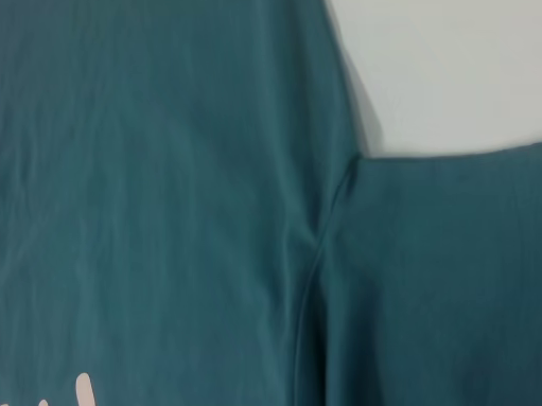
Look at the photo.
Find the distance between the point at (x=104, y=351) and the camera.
Looks like 0.327 meters.
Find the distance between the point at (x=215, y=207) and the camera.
Looks like 0.302 meters.
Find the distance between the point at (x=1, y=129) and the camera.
Looks like 0.454 meters.
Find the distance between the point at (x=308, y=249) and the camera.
Looks like 0.260 meters.
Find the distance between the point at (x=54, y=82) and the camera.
Looks like 0.426 meters.
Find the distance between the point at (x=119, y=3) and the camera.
Looks like 0.400 meters.
